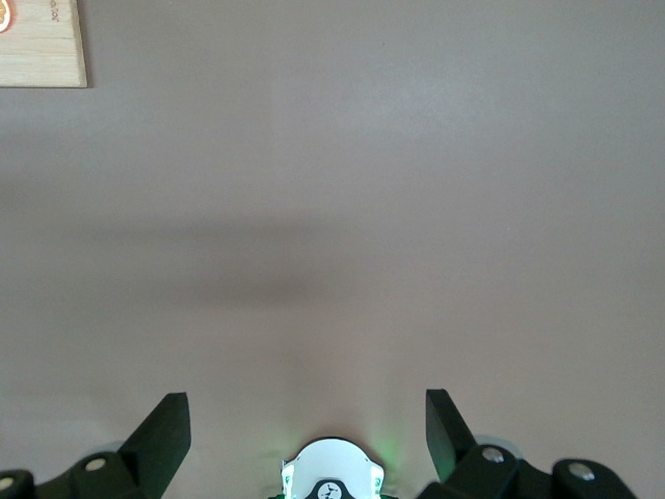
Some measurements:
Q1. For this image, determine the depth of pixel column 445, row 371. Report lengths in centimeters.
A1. 69.5 centimeters

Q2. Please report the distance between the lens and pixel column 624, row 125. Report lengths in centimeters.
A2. 58.7 centimeters

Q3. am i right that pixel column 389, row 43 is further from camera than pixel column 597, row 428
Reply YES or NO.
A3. NO

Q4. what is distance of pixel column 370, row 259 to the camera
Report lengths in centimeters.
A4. 65.1 centimeters

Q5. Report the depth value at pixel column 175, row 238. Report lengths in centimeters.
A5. 65.5 centimeters

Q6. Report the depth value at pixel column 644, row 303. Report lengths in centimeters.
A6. 65.1 centimeters

